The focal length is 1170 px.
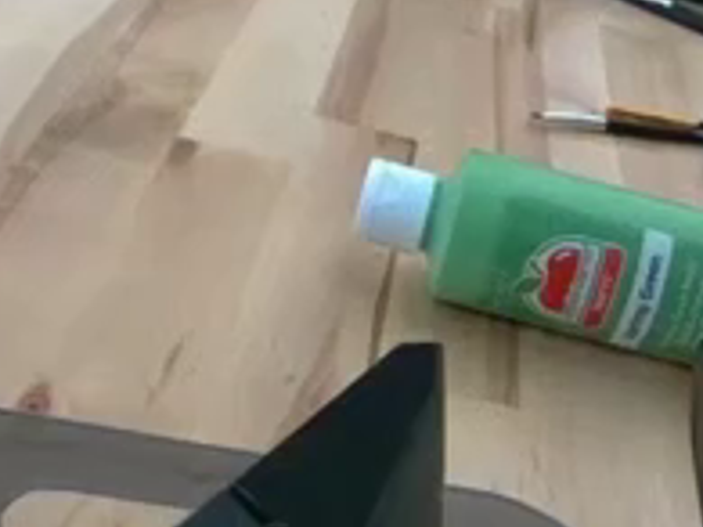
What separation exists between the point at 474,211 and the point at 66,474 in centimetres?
13.8

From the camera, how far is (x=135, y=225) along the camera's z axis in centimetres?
38.5

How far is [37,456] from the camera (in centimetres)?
29.6

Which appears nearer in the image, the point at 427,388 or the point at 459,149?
the point at 427,388

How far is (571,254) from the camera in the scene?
35.1 centimetres

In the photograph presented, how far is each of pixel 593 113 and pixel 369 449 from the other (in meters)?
0.467

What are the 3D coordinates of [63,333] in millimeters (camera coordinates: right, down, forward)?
(-79, 19, 335)

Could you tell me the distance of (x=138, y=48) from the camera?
0.492 m

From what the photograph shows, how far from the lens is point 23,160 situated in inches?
15.87

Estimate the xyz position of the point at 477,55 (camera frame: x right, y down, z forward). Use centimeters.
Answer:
(6.2, -10.1, 56.1)

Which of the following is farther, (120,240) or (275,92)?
(275,92)

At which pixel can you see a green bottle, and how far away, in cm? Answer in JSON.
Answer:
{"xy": [643, 272], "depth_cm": 34.8}

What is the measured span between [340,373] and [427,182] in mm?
68

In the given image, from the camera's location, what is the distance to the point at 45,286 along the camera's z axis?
351 mm

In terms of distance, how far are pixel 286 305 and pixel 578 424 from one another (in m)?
0.096

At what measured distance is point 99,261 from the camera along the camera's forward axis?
0.365 m

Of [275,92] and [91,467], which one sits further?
[275,92]

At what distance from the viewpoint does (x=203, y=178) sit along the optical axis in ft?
1.370
